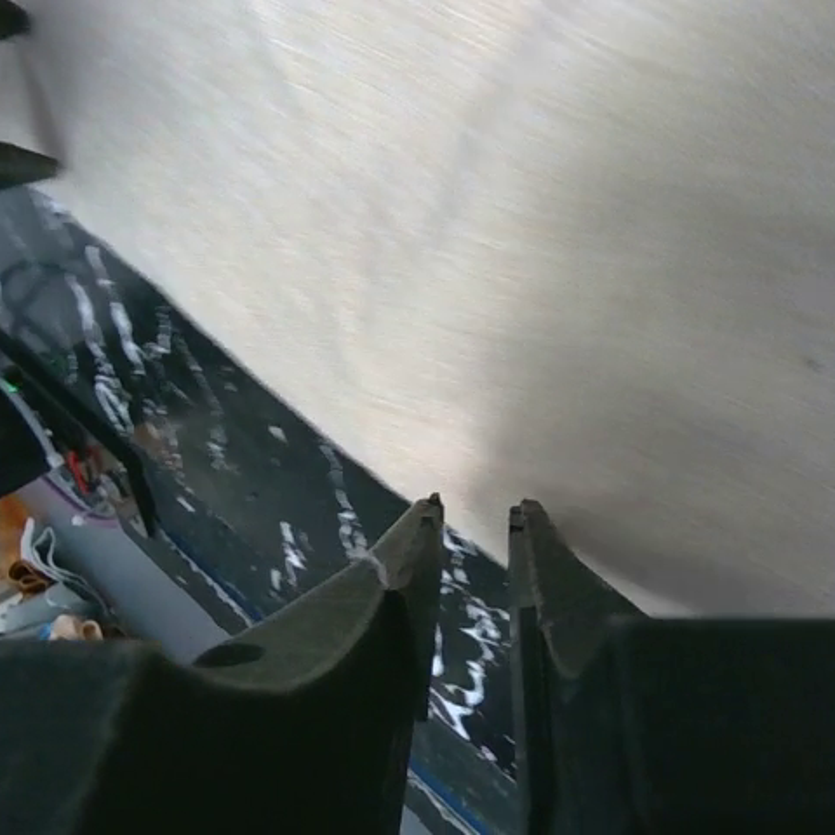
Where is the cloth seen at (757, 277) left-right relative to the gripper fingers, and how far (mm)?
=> 46 mm right
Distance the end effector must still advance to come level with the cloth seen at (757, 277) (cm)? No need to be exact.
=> roughly 1 cm
